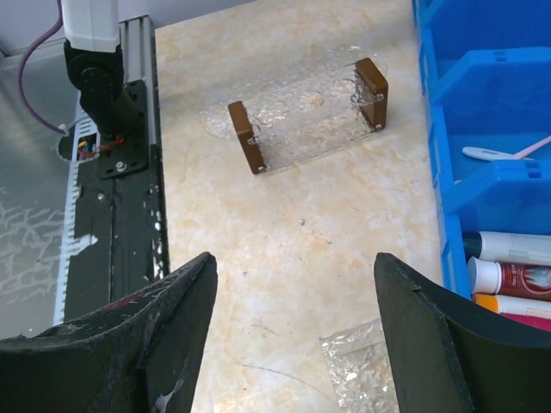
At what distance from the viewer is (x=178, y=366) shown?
104mm

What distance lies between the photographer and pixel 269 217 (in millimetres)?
458

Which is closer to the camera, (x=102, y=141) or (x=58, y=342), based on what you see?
(x=58, y=342)

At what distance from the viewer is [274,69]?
608mm

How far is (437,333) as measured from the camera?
79 millimetres

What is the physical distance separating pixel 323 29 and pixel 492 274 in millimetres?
497

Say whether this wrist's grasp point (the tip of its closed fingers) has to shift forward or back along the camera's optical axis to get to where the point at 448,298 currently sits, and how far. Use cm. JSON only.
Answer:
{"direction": "back", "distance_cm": 5.6}

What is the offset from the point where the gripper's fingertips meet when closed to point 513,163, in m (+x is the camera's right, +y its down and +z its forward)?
(0.196, -0.058, 0.154)

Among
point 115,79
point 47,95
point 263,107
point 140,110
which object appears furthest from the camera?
point 47,95

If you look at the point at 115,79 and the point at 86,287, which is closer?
the point at 86,287

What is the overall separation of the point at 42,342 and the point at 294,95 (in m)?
0.536

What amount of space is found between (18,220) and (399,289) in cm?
56.5

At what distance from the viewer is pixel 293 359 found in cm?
36.5

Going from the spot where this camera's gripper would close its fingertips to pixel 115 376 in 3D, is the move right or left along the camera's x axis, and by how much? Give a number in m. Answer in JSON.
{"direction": "left", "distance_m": 0.039}

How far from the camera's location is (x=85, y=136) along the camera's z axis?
0.598 metres

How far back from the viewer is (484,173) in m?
0.314

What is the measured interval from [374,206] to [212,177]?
0.716ft

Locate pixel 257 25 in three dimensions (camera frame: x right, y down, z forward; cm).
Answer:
(-3.1, -33.1, 68.5)

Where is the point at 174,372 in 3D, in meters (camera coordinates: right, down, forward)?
(-0.027, 0.045, 0.101)

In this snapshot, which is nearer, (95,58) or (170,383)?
(170,383)

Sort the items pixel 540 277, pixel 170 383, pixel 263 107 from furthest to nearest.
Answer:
pixel 263 107
pixel 540 277
pixel 170 383

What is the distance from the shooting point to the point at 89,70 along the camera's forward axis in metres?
0.466

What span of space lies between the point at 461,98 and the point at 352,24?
0.302 meters

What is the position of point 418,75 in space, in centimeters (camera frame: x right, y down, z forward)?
(21.4, -19.6, 53.8)

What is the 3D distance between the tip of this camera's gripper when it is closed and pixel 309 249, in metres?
0.279

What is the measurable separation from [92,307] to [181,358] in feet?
1.240

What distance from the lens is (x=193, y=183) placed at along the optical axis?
0.512 meters
